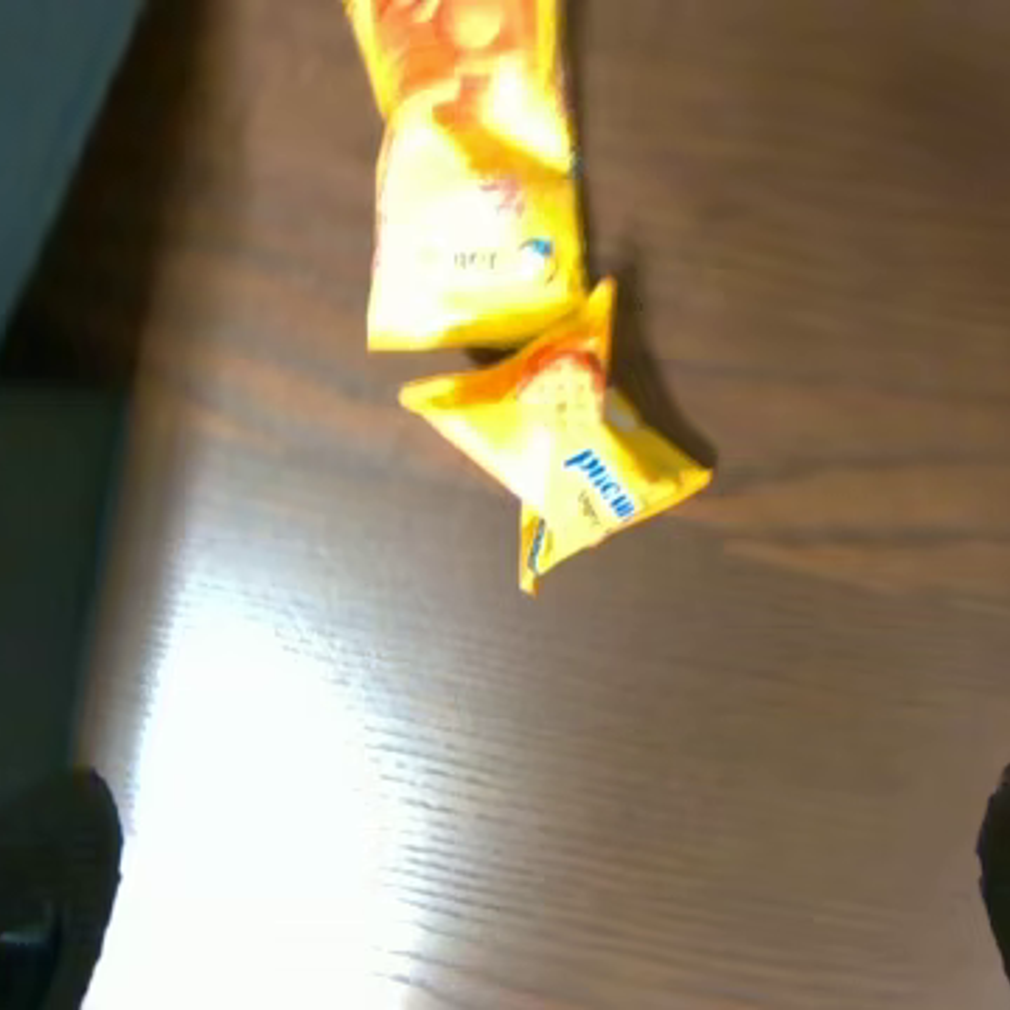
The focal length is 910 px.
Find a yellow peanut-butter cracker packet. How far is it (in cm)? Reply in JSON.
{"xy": [534, 419], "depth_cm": 23.8}
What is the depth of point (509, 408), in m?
0.24
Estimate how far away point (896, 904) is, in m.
0.30
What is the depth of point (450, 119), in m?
0.24
